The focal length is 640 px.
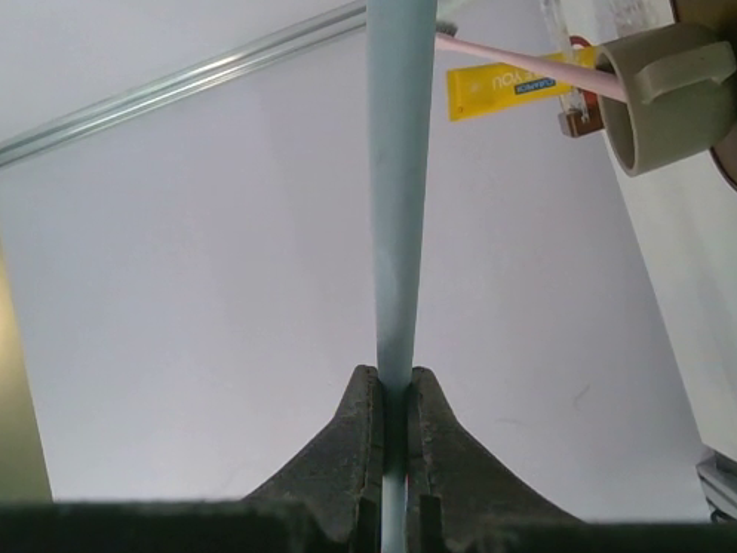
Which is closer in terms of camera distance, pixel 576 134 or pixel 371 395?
pixel 371 395

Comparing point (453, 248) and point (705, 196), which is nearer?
point (705, 196)

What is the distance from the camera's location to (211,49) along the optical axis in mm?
952

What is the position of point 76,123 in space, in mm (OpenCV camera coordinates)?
(-450, -235, 1021)

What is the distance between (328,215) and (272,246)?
0.318 feet

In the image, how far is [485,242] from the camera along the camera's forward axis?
0.88 m

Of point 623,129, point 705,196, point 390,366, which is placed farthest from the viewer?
point 705,196

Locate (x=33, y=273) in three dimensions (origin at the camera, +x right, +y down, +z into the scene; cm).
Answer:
(-54.1, -0.4, 106.4)

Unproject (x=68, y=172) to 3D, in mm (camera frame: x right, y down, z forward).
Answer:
(-480, -166, 1062)

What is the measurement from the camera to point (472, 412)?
86.0cm

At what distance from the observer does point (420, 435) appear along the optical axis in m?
0.10

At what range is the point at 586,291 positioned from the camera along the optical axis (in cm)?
83.6

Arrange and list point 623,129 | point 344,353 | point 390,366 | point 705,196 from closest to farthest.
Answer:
1. point 390,366
2. point 623,129
3. point 705,196
4. point 344,353

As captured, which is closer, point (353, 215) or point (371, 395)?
point (371, 395)

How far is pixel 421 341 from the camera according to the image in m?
0.89

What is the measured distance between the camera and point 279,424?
3.050ft

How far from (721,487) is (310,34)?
2.634 feet

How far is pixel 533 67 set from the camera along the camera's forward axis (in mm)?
346

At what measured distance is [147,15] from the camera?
837 millimetres

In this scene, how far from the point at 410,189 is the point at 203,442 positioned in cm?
93.4

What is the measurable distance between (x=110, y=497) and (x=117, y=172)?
50.5 cm

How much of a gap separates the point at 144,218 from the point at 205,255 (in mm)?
121

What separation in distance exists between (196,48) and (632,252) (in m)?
0.67
